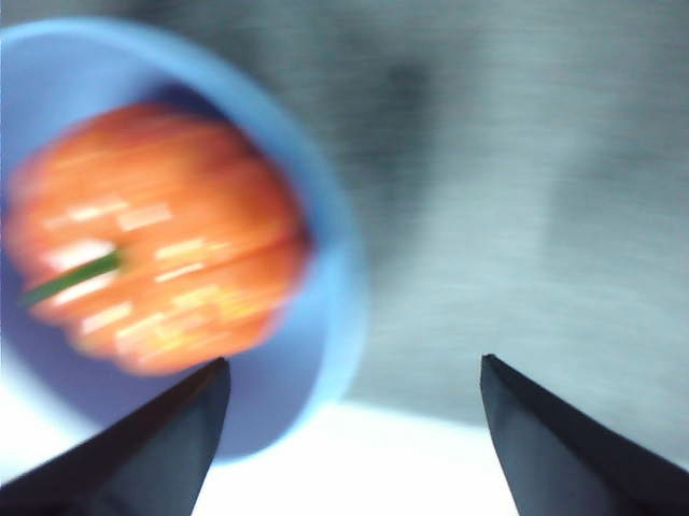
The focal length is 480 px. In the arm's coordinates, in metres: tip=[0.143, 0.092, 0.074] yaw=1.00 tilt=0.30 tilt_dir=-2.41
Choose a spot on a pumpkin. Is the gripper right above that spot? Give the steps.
Pumpkin: pixel (156, 239)
Going straight down, the gripper lands at: (401, 294)
Offset right in the picture ≈ -0.058 m
Offset up in the picture ≈ 0.029 m
Picture right, in the arm's axes = (cos(yaw), sin(yaw)) = (cos(1.00), sin(1.00)) = (0.540, 0.841)
Picture up, in the arm's axes = (-sin(yaw), cos(yaw)) = (-0.841, 0.540)
Move = offset right * picture right + offset up * picture up = -0.058 * (0.540, 0.841) + 0.029 * (-0.841, 0.540) = (-0.056, -0.033) m
Target = tip + move = (0.143, 0.092) + (-0.056, -0.033) = (0.087, 0.059) m
Length of the move = sqrt((-0.056)^2 + (-0.033)^2) = 0.065 m
Lined up (within 0.02 m)? 0.065 >= 0.02, so no
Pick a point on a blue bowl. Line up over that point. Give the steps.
Blue bowl: pixel (70, 70)
Going straight down, the gripper lands at: (401, 294)
Offset right in the picture ≈ -0.095 m
Offset up in the picture ≈ 0.074 m
Picture right, in the arm's axes = (cos(yaw), sin(yaw)) = (cos(1.00), sin(1.00)) = (0.540, 0.841)
Picture up, in the arm's axes = (-sin(yaw), cos(yaw)) = (-0.841, 0.540)
Move = offset right * picture right + offset up * picture up = -0.095 * (0.540, 0.841) + 0.074 * (-0.841, 0.540) = (-0.114, -0.040) m
Target = tip + move = (0.143, 0.092) + (-0.114, -0.040) = (0.029, 0.052) m
Length of the move = sqrt((-0.114)^2 + (-0.040)^2) = 0.121 m
Lined up before moving (within 0.02 m)? 0.121 >= 0.02, so no
